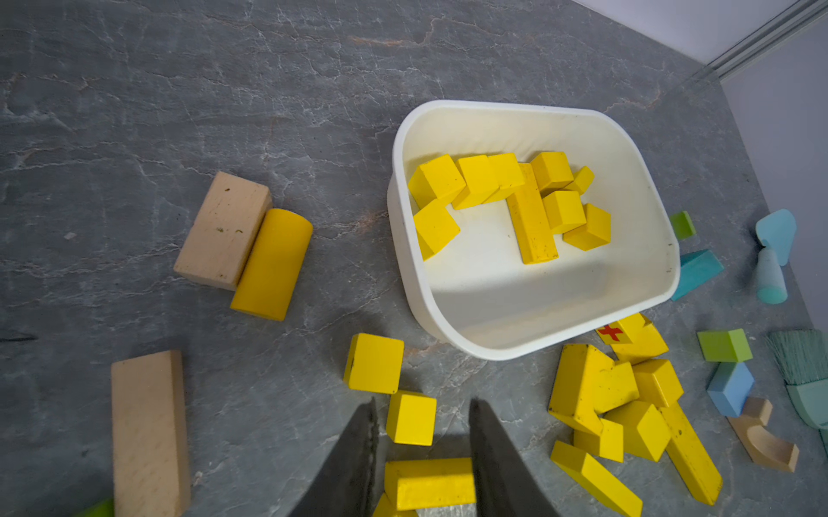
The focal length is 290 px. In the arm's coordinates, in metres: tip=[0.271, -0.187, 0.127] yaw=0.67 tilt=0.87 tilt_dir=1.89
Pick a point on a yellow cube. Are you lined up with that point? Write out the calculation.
Yellow cube: pixel (410, 418)
Where the gripper would land if lowered vertically: (354, 390)
Gap right in the image ≈ 0.030 m
Gap up in the image ≈ -0.014 m
Image right, in the arm's axes = (cos(yaw), sin(yaw)) = (cos(0.67), sin(0.67)) = (0.784, 0.621)
Image up, in the arm's axes = (-sin(yaw), cos(yaw)) = (-0.621, 0.784)
Move = gap right × image right + gap up × image up = 0.030 × (0.784, 0.621) + (-0.014) × (-0.621, 0.784) = (0.032, 0.008) m
New position = tip + move = (0.271, -0.187) + (0.032, 0.008) = (0.303, -0.179) m
Length of the move = √(0.032² + 0.008²) = 0.033 m
Lined up (within 0.02 m)? 0.033 ≥ 0.02, so no
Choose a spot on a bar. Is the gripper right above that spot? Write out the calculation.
Bar: pixel (430, 484)
Where the gripper would land if lowered vertically: (354, 390)
Gap right in the image ≈ 0.042 m
Gap up in the image ≈ -0.046 m
Image right, in the arm's axes = (cos(yaw), sin(yaw)) = (cos(0.67), sin(0.67)) = (0.784, 0.621)
Image up, in the arm's axes = (-sin(yaw), cos(yaw)) = (-0.621, 0.784)
Move = gap right × image right + gap up × image up = 0.042 × (0.784, 0.621) + (-0.046) × (-0.621, 0.784) = (0.061, -0.010) m
New position = tip + move = (0.271, -0.187) + (0.061, -0.010) = (0.332, -0.197) m
Length of the move = √(0.061² + (-0.010)²) = 0.062 m
Lined up (within 0.02 m)? 0.062 ≥ 0.02, so no
